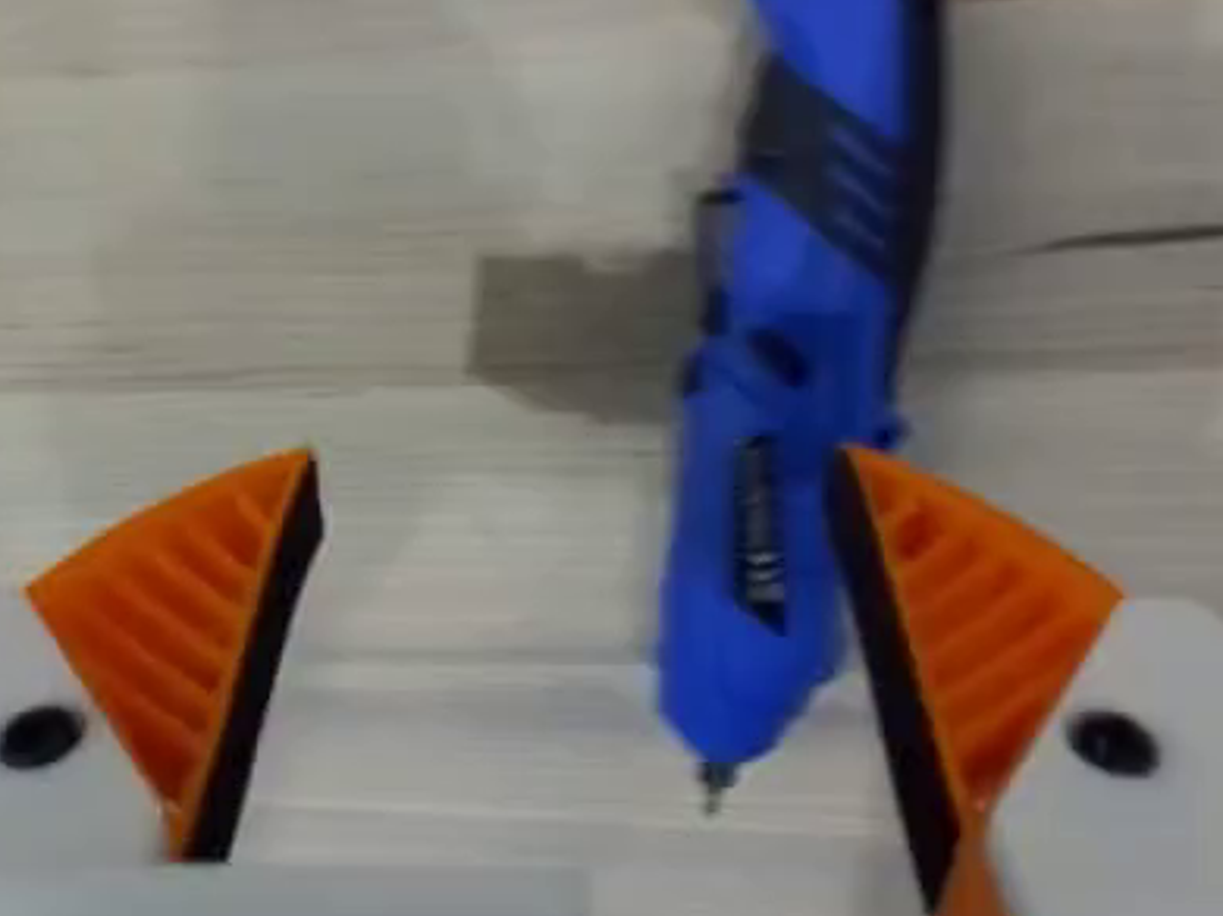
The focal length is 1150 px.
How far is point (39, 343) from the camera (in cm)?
34.4
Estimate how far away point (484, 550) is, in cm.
33.9
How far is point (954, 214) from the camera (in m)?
0.289
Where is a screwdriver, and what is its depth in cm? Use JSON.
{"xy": [791, 481], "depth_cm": 27.3}
